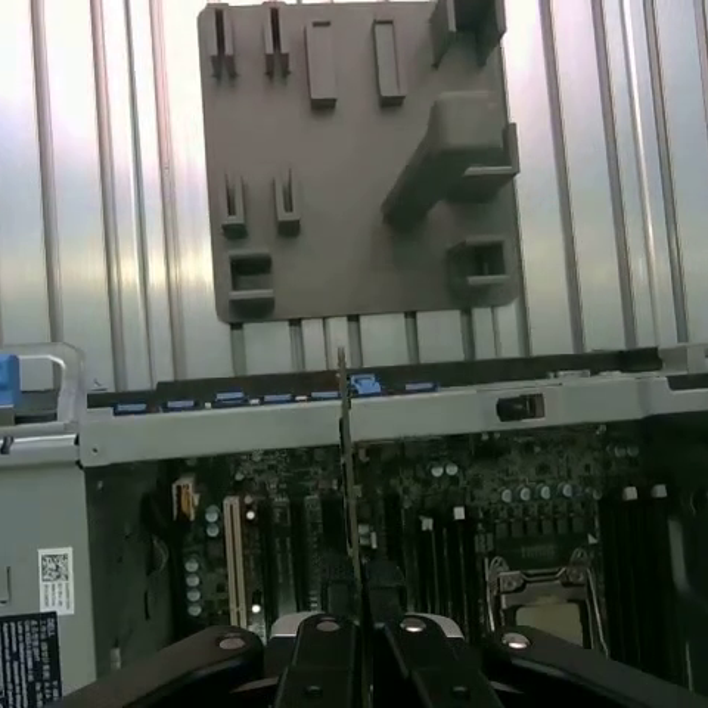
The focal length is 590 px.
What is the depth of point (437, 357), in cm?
40.4
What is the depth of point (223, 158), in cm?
39.3
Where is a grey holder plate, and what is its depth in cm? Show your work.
Location: (360, 139)
Opposite edges: (207, 164), (514, 146)
Apparent size = √((514 − 207)² + (164 − 146)²) = 308 px
Real size ≈ 20.2 cm
Distance = focal length × real size / apparent size = 590 × 20.2 / 308 = 38.7 cm
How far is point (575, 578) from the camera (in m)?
0.38
